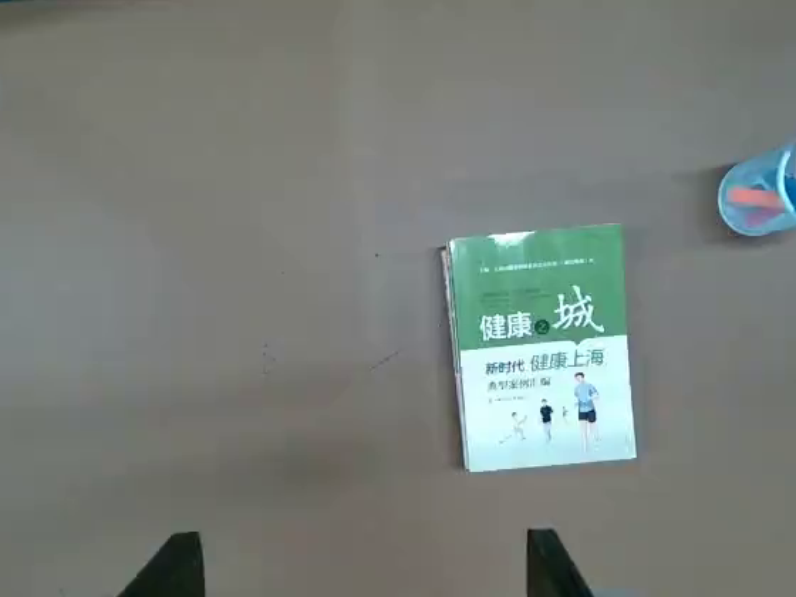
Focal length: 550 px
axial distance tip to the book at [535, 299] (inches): 16.0
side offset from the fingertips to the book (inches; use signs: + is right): +5.6
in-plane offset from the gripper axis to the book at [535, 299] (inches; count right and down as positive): [+5.6, -2.0]
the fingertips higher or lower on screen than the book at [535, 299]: lower
